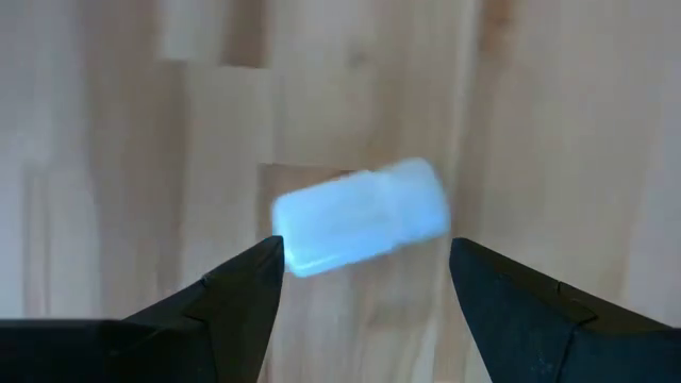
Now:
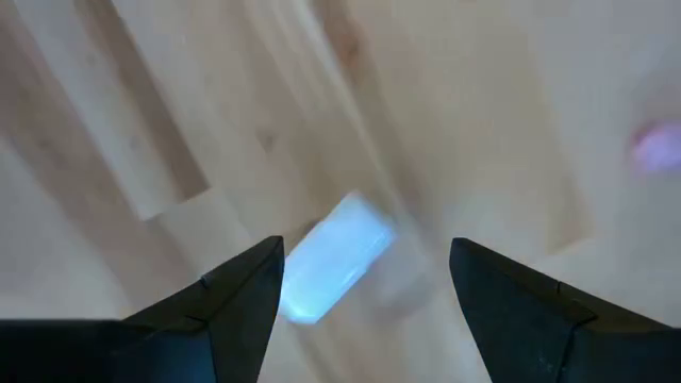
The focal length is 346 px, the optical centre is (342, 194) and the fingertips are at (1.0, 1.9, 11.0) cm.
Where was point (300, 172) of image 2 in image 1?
[371, 111]
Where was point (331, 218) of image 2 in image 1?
[385, 172]
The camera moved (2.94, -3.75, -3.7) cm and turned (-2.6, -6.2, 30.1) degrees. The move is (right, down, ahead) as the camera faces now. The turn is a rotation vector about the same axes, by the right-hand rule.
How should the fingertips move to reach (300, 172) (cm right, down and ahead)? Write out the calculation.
Same point in image 1: (371, 111)
Lens distortion: small
Without the rotation = (371, 111) rotated by (2.6, 6.2, -30.1) degrees = (357, 81)
Disparity in y = 81 - 172 = -91 px
Pixels from centre = 81 - 194 = -113 px
Depth = (focal length × move down - pixels from centre × move ahead) / disparity = (346 × (-3.75) - (-113) × (-3.7)) / (-91) = (-1297.5 - 418.1) / (-91) = -1715.6 / (-91) = 18.9 cm
Right of the camera = (x - centre x) × depth / focal length = (300 - 342) × 18.9 / 346 = -2.3 cm
Down from the camera = (y - centre y) × depth / focal length = (172 - 194) × 18.9 / 346 = -1.2 cm
Offset = (right, down, depth) - fingertips = (-2.3, -1.2, 18.9) - (1.0, 1.9, 11.0) = (-3.3, -3.1, 7.9) cm
Would closing now pinch that exact spot? no
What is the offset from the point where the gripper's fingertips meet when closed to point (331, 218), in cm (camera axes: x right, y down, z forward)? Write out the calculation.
Same point in image 1: (385, 172)
Lens distortion: small
Without the rotation = (385, 172) rotated by (2.6, 6.2, -30.1) degrees = (401, 128)
Disparity in y = 128 - 218 = -90 px
Pixels from centre = 128 - 194 = -66 px
Depth = (focal length × move down - pixels from centre × move ahead) / disparity = (346 × (-3.75) - (-66) × (-3.7)) / (-90) = (-1297.5 - 244.2) / (-90) = -1541.7 / (-90) = 17.1 cm
Right of the camera = (x - centre x) × depth / focal length = (331 - 342) × 17.1 / 346 = -0.5 cm
Down from the camera = (y - centre y) × depth / focal length = (218 - 194) × 17.1 / 346 = 1.2 cm
Offset = (right, down, depth) - fingertips = (-0.5, 1.2, 17.1) - (1.0, 1.9, 11.0) = (-1.5, -0.7, 6.1) cm
Would closing now pinch that exact spot? no
